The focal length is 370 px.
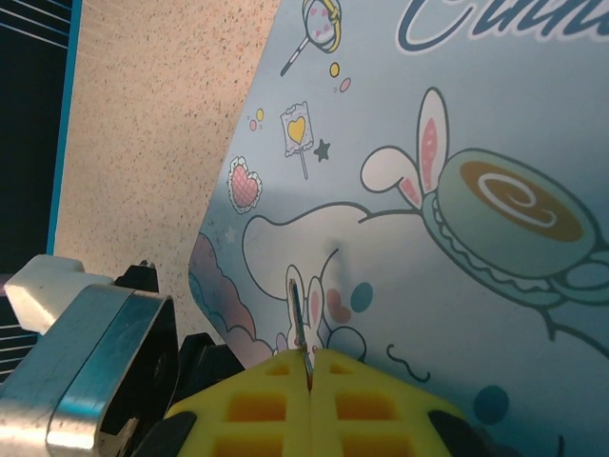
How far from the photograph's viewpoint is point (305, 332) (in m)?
0.109

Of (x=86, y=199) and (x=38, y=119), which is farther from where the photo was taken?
(x=38, y=119)

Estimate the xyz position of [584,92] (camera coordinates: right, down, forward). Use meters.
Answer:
(0.049, -0.025, 0.065)

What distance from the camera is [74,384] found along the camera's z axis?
0.251 feet

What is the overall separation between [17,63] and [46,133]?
0.097 metres

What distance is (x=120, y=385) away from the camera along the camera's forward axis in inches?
3.11

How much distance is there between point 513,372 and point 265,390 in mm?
47

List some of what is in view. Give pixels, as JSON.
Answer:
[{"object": "key", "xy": [297, 309]}]

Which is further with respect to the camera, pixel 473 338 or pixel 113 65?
pixel 113 65

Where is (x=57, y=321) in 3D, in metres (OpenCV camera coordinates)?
(-0.059, 0.021, 0.087)

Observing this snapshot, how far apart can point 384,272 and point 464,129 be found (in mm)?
38

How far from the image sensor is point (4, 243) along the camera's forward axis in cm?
54.6

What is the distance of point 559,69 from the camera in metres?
0.068

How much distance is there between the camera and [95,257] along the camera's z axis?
1.353ft

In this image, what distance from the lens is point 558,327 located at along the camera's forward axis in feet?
0.217

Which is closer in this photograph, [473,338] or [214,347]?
[473,338]

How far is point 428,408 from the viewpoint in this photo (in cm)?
6.3
